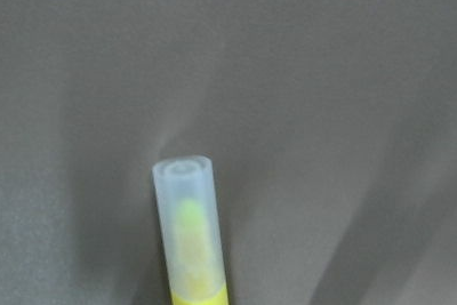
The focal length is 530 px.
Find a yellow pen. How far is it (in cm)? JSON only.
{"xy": [193, 281], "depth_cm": 14.2}
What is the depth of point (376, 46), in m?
0.140
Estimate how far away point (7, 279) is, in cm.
15.3
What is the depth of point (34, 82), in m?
0.140
